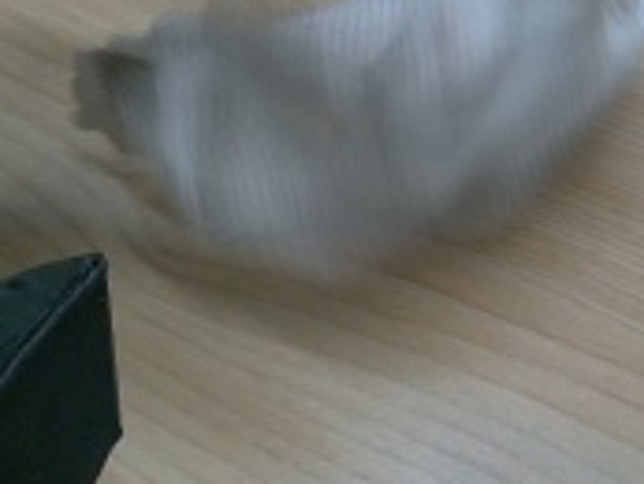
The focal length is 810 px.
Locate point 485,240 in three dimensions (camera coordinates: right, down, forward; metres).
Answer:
(0.039, 0.000, 0.189)

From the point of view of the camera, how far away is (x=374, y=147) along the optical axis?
7.41 inches

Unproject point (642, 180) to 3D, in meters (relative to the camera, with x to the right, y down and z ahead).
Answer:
(0.078, -0.015, 0.191)

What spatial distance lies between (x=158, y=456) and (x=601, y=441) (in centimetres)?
9.0

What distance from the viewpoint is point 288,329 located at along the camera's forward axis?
0.184 meters

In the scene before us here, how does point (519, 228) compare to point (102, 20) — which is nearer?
point (519, 228)

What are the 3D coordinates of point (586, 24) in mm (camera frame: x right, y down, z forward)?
(65, -54, 195)

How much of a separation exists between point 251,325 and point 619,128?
0.344ft

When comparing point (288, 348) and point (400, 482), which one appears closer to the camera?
point (400, 482)

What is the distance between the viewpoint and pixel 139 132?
0.205 m

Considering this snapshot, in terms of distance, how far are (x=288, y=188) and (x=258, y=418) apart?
5.4 centimetres

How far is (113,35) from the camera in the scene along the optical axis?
0.849ft

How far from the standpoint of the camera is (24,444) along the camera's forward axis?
0.250 feet

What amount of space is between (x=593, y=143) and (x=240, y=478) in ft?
0.386

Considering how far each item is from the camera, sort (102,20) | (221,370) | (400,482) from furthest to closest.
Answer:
(102,20), (221,370), (400,482)

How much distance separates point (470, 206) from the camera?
0.190 meters

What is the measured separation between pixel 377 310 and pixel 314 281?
0.018 metres

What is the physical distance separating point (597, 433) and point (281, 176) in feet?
0.294

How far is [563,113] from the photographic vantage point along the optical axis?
192 millimetres

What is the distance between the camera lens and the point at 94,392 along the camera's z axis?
0.091 meters

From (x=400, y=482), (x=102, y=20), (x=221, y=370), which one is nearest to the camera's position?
(x=400, y=482)

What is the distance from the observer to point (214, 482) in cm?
16.5

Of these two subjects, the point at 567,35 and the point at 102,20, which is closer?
the point at 567,35
